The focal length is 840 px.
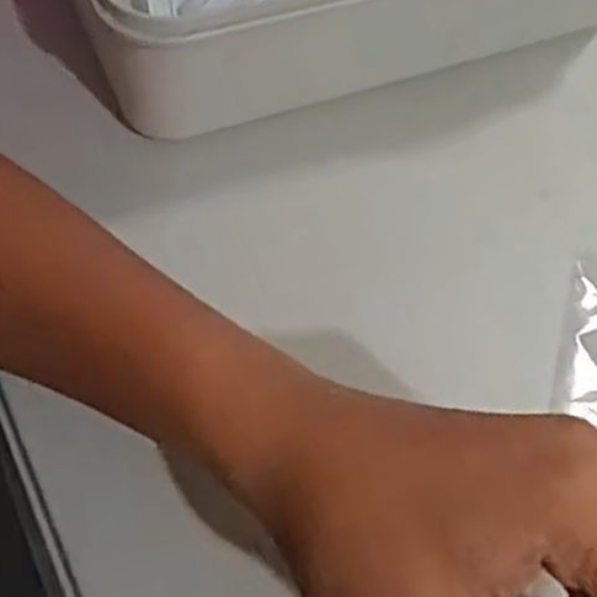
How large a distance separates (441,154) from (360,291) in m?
0.085

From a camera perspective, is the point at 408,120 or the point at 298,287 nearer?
the point at 298,287

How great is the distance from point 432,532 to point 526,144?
0.766 ft

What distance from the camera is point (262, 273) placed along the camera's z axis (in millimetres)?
335

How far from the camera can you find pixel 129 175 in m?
0.358

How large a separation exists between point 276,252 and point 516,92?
0.156 m

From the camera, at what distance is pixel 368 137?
0.380 meters

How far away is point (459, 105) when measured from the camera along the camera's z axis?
39.9 centimetres

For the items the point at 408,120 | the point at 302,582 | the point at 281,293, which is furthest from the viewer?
the point at 408,120

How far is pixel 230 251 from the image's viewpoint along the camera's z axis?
1.106 ft

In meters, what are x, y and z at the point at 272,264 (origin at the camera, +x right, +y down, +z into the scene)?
(-0.010, -0.015, 0.337)

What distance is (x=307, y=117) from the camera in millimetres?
380

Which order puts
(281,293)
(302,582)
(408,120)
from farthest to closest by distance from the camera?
(408,120) → (281,293) → (302,582)

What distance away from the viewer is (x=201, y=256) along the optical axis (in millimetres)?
334

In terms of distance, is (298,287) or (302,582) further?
(298,287)

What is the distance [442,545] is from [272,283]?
0.152 meters

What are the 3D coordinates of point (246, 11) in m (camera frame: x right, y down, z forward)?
(-0.019, -0.108, 0.305)

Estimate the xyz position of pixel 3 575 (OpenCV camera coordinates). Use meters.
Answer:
(-0.146, 0.134, 0.434)

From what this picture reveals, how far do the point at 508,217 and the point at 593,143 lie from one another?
6.6 centimetres

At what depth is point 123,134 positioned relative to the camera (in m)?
0.368

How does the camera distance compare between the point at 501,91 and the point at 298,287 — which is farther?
the point at 501,91

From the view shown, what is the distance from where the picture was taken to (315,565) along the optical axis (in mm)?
220

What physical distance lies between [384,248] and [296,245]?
36mm
